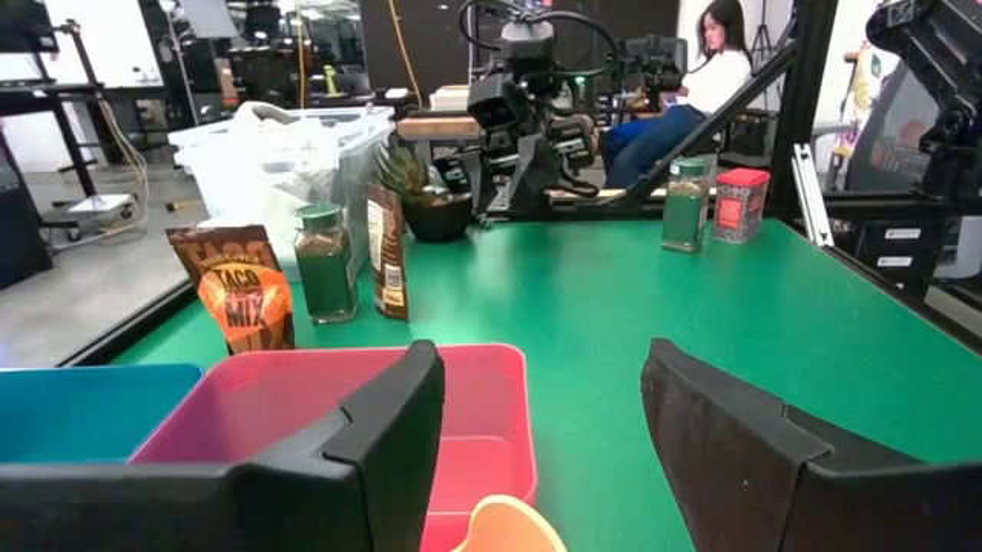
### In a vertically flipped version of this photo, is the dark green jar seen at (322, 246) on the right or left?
Left

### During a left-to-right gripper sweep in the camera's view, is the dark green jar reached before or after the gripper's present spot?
Before

